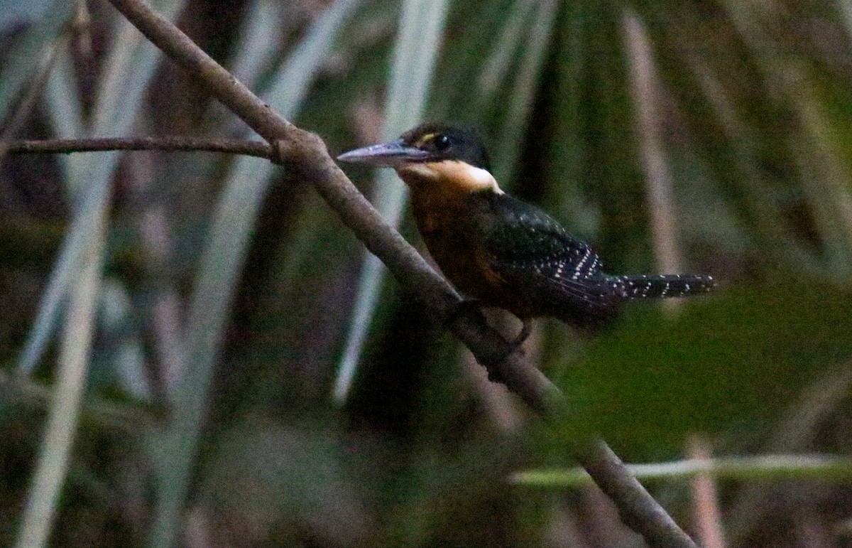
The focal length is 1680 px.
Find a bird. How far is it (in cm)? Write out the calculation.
Position in the image: (506, 236)
Endpoints: (355, 148), (695, 294)
Apparent span = √((695 - 355)² + (294 - 148)²) = 370 px
Physical span ≈ 19.5 cm
Depth = focal length · physical span / apparent span = 1680 · 19.5 / 370 = 88.5 cm
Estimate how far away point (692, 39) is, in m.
1.043
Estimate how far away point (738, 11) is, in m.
1.001
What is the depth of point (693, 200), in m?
1.138
